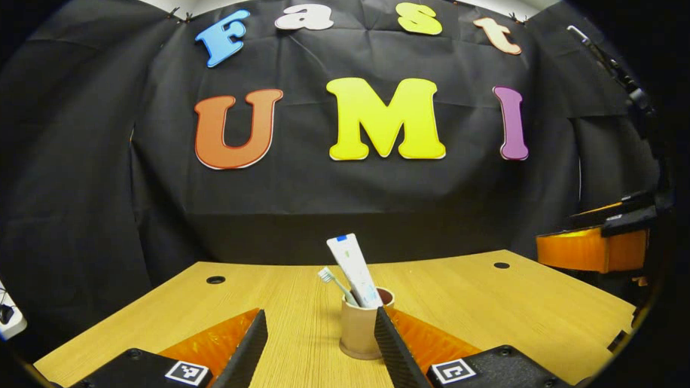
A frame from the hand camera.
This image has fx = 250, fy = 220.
Depth reading at the spot at [225, 120]?
Answer:
about 63.3 cm
Range to the spot at [138, 288]?
Answer:
about 46.7 cm
Please tell me the depth of the spot at [186, 218] as seen from the camera.
Answer:
about 59.6 cm
How far from the camera would you say the spot at [380, 197] is?
Answer:
about 66.4 cm
So how far away from us is the spot at [285, 220] in this picture?
Answer:
about 63.8 cm
Is the separation between the spot at [151, 240] and the camera under 90 cm?
Answer:
yes
Find the depth of the spot at [446, 256].
Answer:
about 68.9 cm
